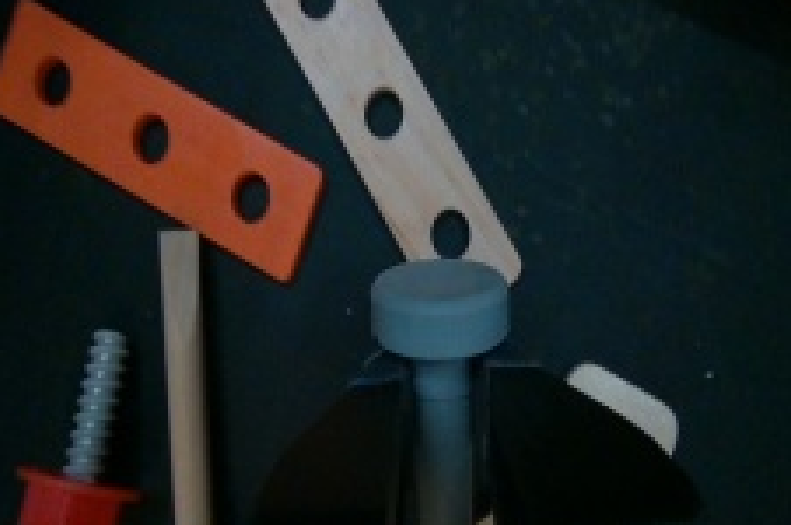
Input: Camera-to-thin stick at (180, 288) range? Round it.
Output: about 0.17 m
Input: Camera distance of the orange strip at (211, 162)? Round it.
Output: about 0.18 m
